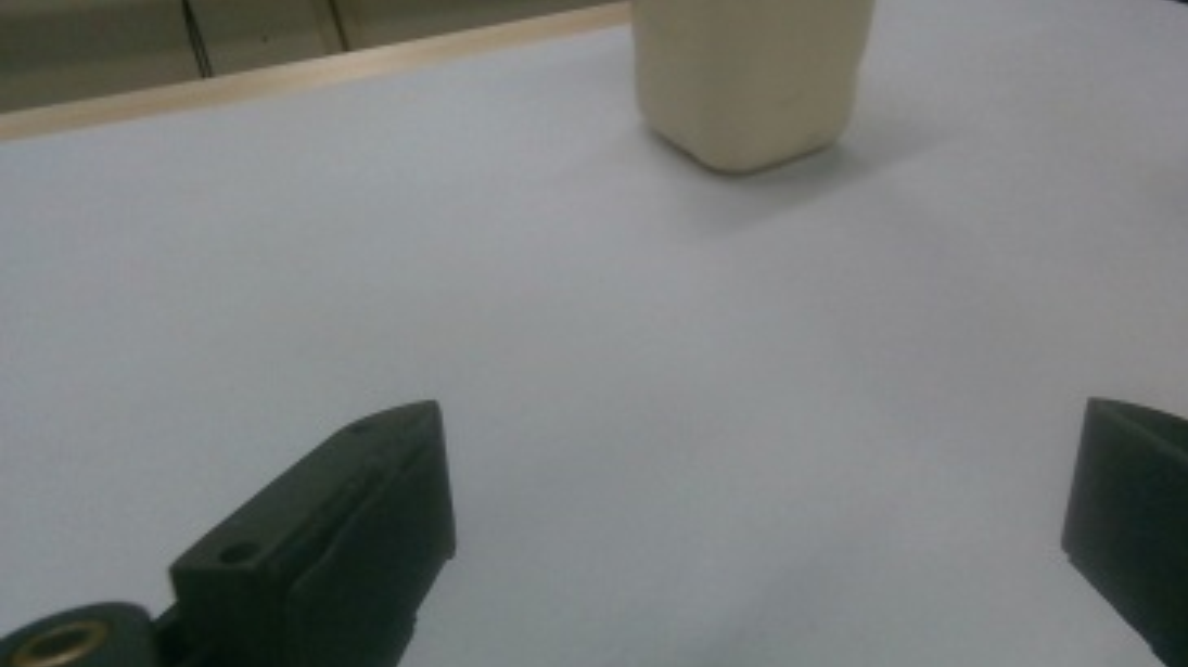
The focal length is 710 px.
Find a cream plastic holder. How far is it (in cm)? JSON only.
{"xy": [750, 60], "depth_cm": 26.5}
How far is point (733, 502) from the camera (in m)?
0.19
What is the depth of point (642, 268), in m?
0.26
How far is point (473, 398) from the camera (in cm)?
20.9
